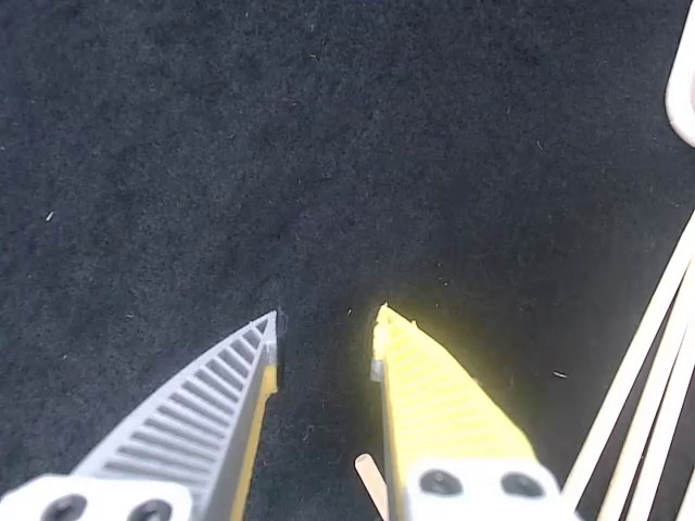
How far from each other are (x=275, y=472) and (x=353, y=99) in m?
0.124

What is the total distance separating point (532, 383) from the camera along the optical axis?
16.5 cm

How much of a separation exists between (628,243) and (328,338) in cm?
11.0

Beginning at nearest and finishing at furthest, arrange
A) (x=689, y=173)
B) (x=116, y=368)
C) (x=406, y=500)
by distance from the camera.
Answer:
(x=406, y=500) < (x=116, y=368) < (x=689, y=173)

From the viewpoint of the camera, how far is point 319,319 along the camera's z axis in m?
0.159

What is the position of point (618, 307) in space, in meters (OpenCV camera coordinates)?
(0.098, 0.019, 0.171)

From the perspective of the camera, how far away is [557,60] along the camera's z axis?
17.9 cm

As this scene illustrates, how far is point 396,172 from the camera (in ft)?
0.551

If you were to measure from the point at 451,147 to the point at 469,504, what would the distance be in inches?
4.91

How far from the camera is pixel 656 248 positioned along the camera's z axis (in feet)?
0.572

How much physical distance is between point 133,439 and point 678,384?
176 millimetres

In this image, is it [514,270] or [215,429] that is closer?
[215,429]

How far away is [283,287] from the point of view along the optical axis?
159 millimetres

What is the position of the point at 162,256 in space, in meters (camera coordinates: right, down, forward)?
(-0.054, 0.001, 0.156)

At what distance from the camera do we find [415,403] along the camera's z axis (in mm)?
99

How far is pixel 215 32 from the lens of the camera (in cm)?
16.6

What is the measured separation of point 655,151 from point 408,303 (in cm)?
10.6

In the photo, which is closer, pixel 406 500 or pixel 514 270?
pixel 406 500

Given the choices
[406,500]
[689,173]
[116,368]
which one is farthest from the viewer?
[689,173]

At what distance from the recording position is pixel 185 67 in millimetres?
163

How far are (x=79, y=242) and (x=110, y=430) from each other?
0.190ft

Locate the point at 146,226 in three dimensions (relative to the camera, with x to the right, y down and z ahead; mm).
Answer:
(-60, -9, 156)
